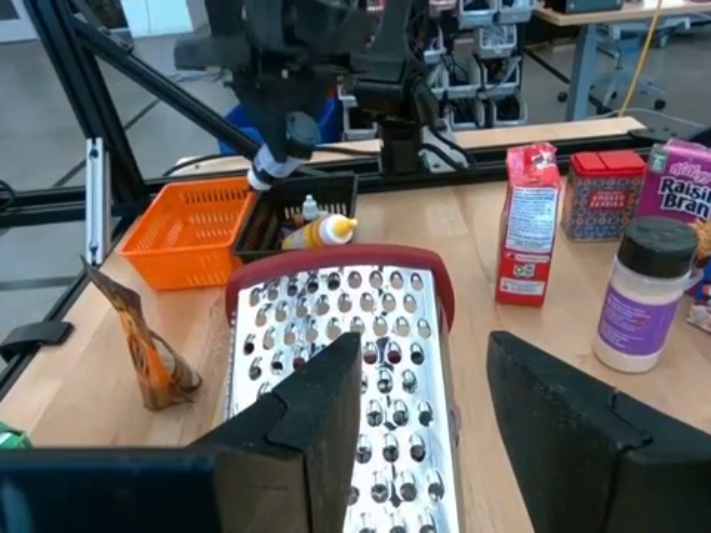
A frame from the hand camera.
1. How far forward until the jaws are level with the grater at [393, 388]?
115 mm
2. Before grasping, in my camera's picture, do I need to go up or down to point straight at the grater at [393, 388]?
down
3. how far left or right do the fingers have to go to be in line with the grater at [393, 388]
2 mm to the left
